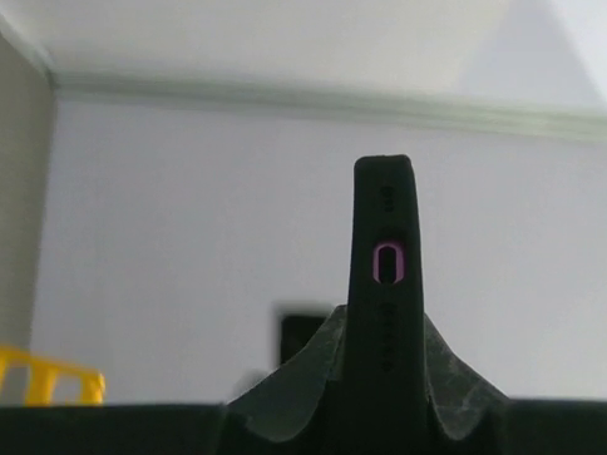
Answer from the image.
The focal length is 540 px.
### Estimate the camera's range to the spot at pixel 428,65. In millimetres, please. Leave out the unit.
774

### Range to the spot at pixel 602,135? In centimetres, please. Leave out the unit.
91.1

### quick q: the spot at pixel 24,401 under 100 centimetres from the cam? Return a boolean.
True

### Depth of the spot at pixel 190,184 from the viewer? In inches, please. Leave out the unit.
34.1

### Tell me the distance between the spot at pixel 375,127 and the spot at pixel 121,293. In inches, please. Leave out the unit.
18.5

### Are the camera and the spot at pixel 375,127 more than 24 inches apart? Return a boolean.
True

